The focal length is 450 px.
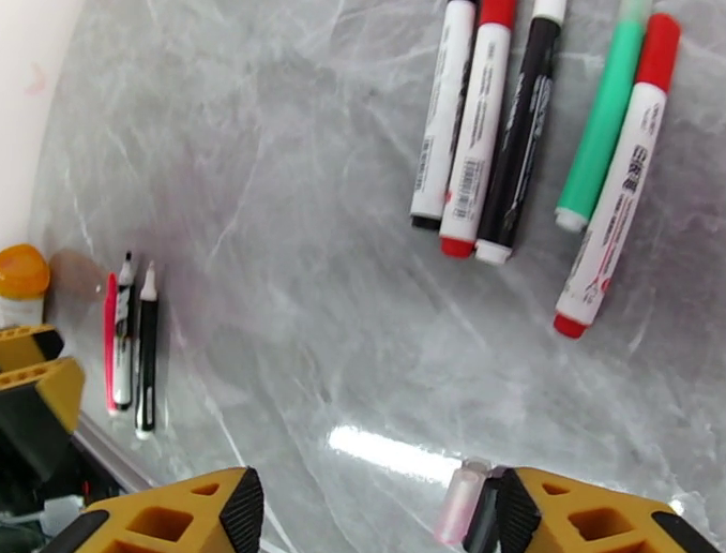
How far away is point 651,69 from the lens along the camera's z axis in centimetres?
13.9

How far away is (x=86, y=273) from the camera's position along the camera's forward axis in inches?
15.48

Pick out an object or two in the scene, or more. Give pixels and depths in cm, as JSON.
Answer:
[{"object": "orange-capped small bottle", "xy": [17, 281], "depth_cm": 40.1}]

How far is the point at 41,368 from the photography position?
0.651ft

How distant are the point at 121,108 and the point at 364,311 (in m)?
0.335

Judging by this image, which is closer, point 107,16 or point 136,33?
point 136,33

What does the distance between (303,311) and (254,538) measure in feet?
0.528

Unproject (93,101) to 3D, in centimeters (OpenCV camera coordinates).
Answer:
(-31.3, -19.8, 42.0)

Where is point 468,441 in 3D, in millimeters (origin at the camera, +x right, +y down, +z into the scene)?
(47, 74, 192)

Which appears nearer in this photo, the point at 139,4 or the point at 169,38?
the point at 169,38

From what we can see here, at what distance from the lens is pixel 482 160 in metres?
0.179

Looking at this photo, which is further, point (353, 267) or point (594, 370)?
point (353, 267)

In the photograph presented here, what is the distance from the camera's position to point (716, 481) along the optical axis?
12.9 cm

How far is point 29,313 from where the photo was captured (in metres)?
0.422

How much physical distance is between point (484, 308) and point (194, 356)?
0.653 feet

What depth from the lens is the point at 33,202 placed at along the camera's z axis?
52.3 centimetres

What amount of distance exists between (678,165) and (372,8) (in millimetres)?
183

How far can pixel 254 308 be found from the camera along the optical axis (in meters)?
0.261
